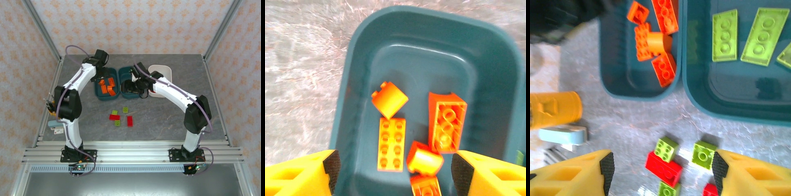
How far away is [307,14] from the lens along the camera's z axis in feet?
0.662

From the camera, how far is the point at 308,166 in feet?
0.226

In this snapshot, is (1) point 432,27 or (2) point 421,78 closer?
(1) point 432,27

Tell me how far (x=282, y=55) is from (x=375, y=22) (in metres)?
0.138

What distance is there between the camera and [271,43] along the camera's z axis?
0.660ft

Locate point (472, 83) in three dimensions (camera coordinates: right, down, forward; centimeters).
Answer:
(10.1, -1.9, 20.5)

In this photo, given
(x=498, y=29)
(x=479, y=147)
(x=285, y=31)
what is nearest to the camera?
(x=498, y=29)

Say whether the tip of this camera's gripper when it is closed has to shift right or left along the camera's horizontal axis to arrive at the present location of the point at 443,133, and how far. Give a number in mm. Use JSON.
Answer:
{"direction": "right", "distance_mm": 56}

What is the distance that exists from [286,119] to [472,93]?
24.0cm

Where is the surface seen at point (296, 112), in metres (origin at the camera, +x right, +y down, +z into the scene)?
(-0.125, 0.019, 0.204)

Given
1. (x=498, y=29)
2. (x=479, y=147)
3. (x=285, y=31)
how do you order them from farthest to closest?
(x=285, y=31) > (x=479, y=147) > (x=498, y=29)

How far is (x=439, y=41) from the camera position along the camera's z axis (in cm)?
18.3

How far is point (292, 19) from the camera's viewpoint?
20.1 cm

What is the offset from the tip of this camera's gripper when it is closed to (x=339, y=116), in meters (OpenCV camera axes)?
(-0.049, -0.019, 0.047)

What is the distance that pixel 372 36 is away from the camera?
0.537ft

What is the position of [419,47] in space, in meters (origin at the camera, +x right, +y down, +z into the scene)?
(0.032, -0.064, 0.199)

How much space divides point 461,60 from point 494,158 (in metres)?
0.117

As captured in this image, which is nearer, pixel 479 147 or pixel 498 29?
pixel 498 29

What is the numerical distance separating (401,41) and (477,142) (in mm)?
150

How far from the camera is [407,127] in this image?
20.6 cm

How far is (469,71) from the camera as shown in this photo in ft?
0.669

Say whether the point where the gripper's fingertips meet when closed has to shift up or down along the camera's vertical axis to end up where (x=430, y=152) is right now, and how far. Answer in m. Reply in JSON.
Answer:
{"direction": "down", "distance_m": 0.027}

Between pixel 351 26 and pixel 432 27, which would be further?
pixel 351 26

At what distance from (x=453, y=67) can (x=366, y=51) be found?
4.39 inches

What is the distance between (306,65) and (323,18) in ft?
0.209

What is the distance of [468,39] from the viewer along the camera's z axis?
16.4 cm

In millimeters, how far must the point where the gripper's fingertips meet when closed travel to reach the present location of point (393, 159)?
110
